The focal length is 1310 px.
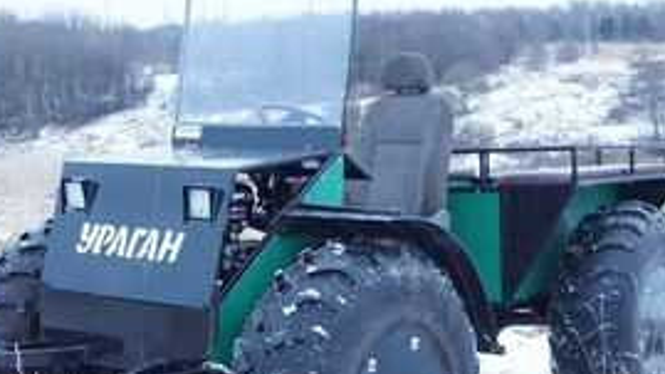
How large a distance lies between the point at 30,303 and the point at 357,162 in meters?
1.77

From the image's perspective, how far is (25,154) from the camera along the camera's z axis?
155 ft

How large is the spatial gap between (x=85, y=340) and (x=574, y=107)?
37.4 m

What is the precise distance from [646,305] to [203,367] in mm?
2802

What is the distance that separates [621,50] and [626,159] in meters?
49.2

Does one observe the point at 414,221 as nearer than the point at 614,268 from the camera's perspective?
Yes

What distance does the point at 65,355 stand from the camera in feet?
17.1

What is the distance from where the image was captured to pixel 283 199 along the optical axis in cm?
552

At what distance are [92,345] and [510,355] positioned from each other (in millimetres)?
4635

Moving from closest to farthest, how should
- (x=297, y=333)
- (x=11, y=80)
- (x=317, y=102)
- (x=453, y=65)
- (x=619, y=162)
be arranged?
(x=297, y=333) < (x=317, y=102) < (x=619, y=162) < (x=453, y=65) < (x=11, y=80)

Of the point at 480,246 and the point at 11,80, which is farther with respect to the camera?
the point at 11,80

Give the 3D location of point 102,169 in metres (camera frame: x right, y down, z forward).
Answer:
(-0.96, -0.07, 5.49)

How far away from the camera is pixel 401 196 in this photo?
6.43m

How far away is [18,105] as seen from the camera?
6184 centimetres

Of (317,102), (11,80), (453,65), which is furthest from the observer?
(11,80)

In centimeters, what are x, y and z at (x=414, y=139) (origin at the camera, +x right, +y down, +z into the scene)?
(40, -23, 650)

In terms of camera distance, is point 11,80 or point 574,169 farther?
point 11,80

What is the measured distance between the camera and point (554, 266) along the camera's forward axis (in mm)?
7138

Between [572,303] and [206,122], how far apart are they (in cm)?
211

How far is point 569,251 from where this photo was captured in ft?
22.9

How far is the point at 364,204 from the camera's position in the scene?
21.0ft

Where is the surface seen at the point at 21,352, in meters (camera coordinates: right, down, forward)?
(-1.23, 0.65, 5.12)

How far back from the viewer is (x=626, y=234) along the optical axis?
6924 millimetres
